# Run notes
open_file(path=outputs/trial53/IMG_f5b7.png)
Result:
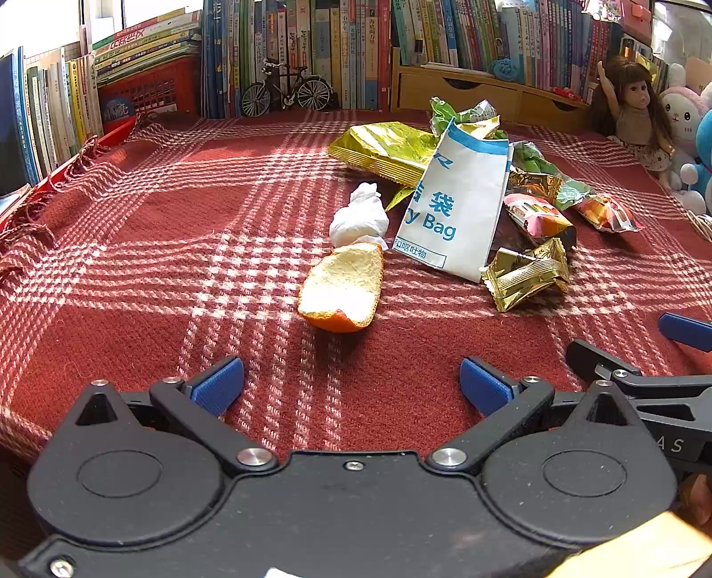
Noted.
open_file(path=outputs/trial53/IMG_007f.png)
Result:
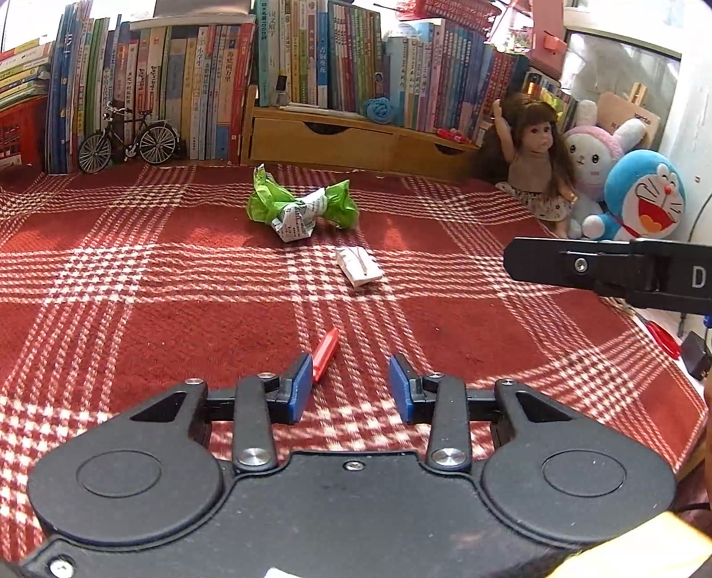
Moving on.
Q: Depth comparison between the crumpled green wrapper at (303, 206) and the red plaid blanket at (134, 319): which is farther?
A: The crumpled green wrapper is further away.
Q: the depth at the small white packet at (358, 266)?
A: Depth: 268 mm.
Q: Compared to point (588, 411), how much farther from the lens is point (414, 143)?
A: Close to 344 mm.
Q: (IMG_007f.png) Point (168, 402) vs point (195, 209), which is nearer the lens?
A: It looks like point (168, 402) is nearer.
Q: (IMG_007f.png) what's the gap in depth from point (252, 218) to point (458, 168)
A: 269 mm behind.
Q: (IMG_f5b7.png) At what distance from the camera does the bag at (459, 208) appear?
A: 211 mm.
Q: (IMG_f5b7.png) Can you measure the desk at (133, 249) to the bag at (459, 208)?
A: They're about 240 mm apart.
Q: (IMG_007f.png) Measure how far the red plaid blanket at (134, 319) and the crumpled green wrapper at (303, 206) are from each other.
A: I'd say 175 mm.
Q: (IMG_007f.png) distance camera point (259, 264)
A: Approximately 265 mm.
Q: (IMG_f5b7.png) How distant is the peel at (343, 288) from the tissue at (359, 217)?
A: Approximately 47 mm.
